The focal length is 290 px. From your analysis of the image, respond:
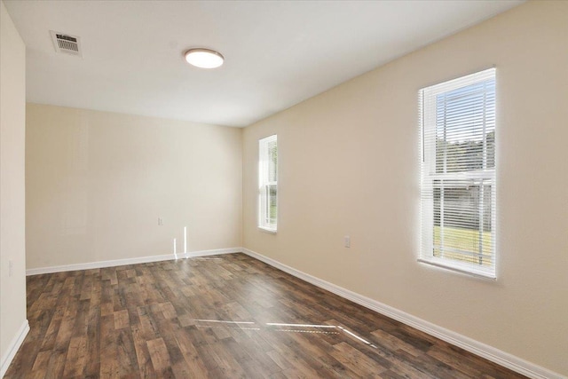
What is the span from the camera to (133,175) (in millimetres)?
5027

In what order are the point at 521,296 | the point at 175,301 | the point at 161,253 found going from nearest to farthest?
1. the point at 521,296
2. the point at 175,301
3. the point at 161,253

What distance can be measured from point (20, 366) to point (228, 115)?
4.00 m

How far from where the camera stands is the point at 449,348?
2297mm

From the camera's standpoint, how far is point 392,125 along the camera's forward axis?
2879mm

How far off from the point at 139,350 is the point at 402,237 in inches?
95.5

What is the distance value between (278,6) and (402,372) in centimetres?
265

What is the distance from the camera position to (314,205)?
398cm

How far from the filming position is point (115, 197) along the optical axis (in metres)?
4.88

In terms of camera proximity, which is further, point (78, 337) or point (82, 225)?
point (82, 225)

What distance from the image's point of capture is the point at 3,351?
2.03 m

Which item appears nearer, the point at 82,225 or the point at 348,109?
the point at 348,109

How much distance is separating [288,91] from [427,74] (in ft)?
5.61

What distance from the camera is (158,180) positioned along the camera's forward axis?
523cm

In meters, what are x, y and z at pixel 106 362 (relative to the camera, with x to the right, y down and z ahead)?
(-1.28, 1.25, 2.13)

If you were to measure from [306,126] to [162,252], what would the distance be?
133 inches

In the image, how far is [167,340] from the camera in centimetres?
245

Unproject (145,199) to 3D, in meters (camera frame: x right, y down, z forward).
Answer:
(-2.41, 0.17, 5.12)

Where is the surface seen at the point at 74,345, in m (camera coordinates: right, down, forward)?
(-1.67, 1.25, 2.36)

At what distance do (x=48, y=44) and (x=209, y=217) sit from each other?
145 inches

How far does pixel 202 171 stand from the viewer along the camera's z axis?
5.65 meters

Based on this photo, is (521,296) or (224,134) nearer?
(521,296)

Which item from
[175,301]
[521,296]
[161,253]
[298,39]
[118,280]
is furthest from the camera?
[161,253]
